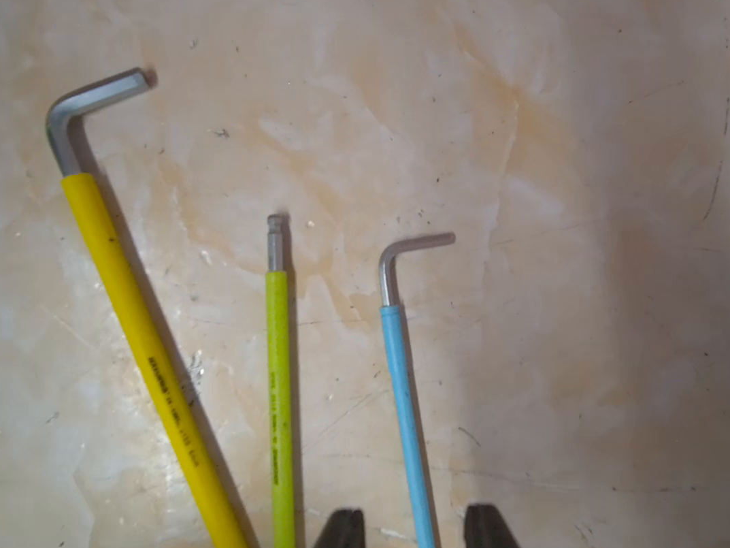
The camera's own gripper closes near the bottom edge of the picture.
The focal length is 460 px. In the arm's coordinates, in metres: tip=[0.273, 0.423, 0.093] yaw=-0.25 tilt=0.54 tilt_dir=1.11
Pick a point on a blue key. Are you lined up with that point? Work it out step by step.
Blue key: at (406, 412)
Where the gripper would land: (384, 443)
Gap right in the picture ≈ 0.008 m
Gap up in the picture ≈ 0.012 m
Picture right, in the arm's axes = (cos(yaw), sin(yaw)) = (cos(-0.25), sin(-0.25)) = (0.969, -0.247)
Picture up, in the arm's axes = (-sin(yaw), cos(yaw)) = (0.247, 0.969)
Move = gap right · picture right + gap up · picture up = 0.008 · (0.969, -0.247) + 0.012 · (0.247, 0.969) = (0.011, 0.010) m
Target = tip + move = (0.273, 0.423) + (0.011, 0.010) = (0.284, 0.433) m
Length of the move = √(0.011² + 0.010²) = 0.015 m
Lined up (within 0.02 m)? 0.015 < 0.02, so yes
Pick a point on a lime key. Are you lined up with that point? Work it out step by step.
Lime key: at (281, 412)
Where the gripper would land: (384, 443)
Gap right in the picture ≈ -0.036 m
Gap up in the picture ≈ 0.012 m
Picture right, in the arm's axes = (cos(yaw), sin(yaw)) = (cos(-0.25), sin(-0.25)) = (0.969, -0.247)
Picture up, in the arm's axes = (-sin(yaw), cos(yaw)) = (0.247, 0.969)
Move = gap right · picture right + gap up · picture up = -0.036 · (0.969, -0.247) + 0.012 · (0.247, 0.969) = (-0.032, 0.021) m
Target = tip + move = (0.273, 0.423) + (-0.032, 0.021) = (0.241, 0.444) m
Length of the move = √((-0.032)² + 0.021²) = 0.038 m
Lined up (within 0.02 m)? 0.038 ≥ 0.02, so no
